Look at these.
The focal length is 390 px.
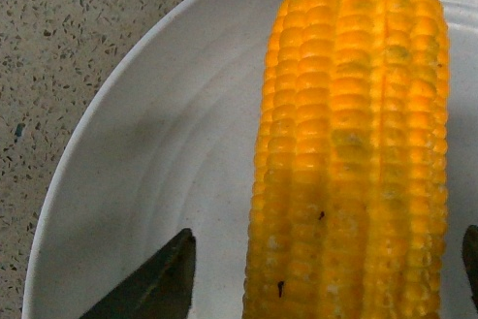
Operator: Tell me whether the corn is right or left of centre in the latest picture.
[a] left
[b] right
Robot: b
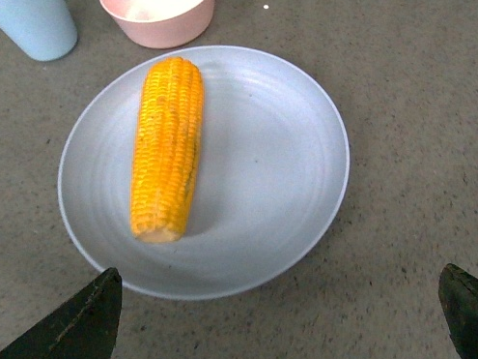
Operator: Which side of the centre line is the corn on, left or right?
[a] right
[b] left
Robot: b
